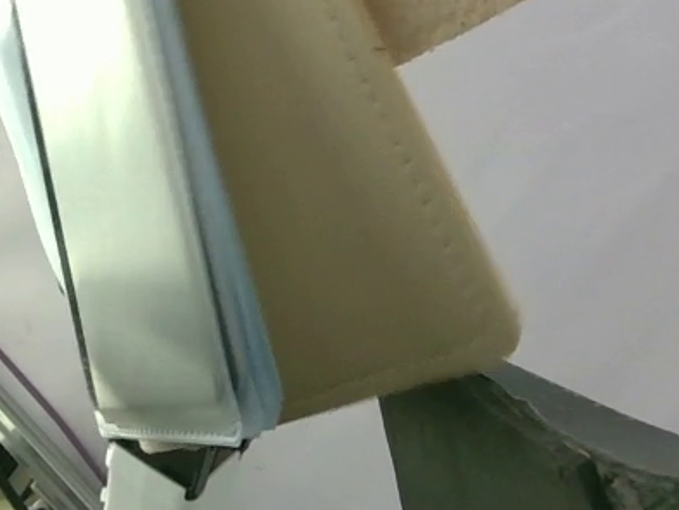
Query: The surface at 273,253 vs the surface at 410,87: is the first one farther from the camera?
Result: No
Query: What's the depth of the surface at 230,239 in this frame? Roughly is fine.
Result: 10 cm
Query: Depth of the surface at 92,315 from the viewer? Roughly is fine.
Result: 13 cm
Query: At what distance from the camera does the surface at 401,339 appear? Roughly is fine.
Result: 10 cm
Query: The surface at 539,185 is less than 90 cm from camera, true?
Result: Yes
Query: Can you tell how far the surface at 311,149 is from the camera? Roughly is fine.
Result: 10 cm
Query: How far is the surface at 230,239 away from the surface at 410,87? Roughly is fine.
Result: 61 cm
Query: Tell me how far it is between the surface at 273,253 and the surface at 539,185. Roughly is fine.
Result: 59 cm
